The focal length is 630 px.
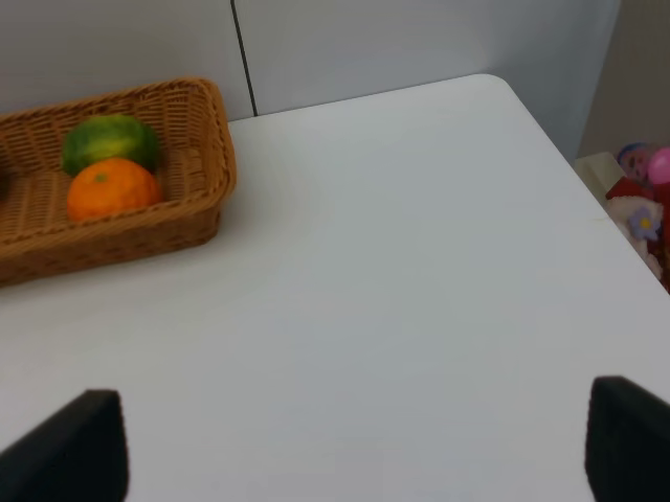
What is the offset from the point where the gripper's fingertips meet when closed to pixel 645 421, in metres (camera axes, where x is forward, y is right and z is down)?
(-0.022, 0.043, -0.005)

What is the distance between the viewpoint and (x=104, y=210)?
494mm

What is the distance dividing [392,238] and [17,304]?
30.8 centimetres

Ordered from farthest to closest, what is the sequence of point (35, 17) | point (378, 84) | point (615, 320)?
1. point (378, 84)
2. point (35, 17)
3. point (615, 320)

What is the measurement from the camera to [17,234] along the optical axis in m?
0.471

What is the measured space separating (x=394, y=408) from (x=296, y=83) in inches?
14.99

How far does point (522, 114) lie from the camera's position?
0.631 m

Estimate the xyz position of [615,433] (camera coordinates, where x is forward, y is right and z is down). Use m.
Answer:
(0.108, 0.048, 0.030)

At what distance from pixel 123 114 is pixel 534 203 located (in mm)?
387

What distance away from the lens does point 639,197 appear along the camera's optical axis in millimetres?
650

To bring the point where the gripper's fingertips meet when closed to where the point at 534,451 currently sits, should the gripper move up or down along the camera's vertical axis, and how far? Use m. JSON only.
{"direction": "down", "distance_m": 0.087}

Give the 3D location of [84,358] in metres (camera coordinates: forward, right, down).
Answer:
(0.467, -0.183, 0.075)

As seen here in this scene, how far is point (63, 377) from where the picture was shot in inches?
17.99

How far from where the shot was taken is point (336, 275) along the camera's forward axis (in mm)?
502

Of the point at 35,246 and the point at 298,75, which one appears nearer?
the point at 35,246

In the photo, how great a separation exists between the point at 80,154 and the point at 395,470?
1.203ft

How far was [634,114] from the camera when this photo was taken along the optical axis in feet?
2.431

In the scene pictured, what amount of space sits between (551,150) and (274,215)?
0.263 metres

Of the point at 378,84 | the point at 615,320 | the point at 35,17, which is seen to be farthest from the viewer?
the point at 378,84

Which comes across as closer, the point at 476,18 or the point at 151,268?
the point at 151,268

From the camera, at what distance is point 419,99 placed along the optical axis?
0.669 meters

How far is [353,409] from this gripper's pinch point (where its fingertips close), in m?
0.303

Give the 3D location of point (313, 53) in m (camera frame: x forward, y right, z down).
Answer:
(0.639, -0.020, -0.204)

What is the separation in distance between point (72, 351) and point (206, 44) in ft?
1.026

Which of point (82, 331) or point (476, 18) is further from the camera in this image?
point (476, 18)

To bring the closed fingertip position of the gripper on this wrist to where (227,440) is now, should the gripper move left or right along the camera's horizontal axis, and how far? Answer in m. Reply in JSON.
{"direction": "left", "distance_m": 0.073}

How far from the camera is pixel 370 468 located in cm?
38.5
